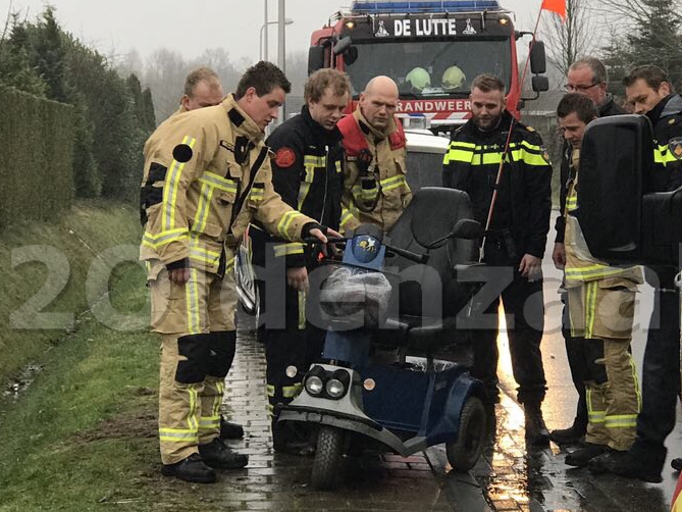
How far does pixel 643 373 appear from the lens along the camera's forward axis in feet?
26.7

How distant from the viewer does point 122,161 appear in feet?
115

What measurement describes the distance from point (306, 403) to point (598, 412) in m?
1.97

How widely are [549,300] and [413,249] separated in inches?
348

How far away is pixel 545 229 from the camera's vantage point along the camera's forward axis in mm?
9230

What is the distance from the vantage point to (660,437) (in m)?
8.04

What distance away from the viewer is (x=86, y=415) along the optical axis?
9.90 meters

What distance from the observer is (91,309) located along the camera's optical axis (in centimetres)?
1961

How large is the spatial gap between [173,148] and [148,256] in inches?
24.0

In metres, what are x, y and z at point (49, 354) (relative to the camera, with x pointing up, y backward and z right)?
(-1.11, -15.90, -3.29)

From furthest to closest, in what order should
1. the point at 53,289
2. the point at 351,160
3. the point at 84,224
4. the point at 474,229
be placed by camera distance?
the point at 84,224, the point at 53,289, the point at 351,160, the point at 474,229

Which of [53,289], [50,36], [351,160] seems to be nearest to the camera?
[351,160]

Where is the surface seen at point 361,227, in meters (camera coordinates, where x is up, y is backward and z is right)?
(0.15, -7.52, 0.11)

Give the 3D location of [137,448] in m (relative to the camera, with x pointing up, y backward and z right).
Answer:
(-1.16, -8.49, -1.23)

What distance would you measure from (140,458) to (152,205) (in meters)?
1.66

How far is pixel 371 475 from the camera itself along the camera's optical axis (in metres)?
7.92

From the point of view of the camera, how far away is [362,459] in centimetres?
817

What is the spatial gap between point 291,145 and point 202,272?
1.11m

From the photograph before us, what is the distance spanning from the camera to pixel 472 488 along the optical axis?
7704 millimetres

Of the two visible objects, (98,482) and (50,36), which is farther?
(50,36)

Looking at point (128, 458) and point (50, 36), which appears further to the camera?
point (50, 36)

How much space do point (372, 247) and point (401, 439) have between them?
103cm

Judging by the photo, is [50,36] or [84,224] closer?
[84,224]
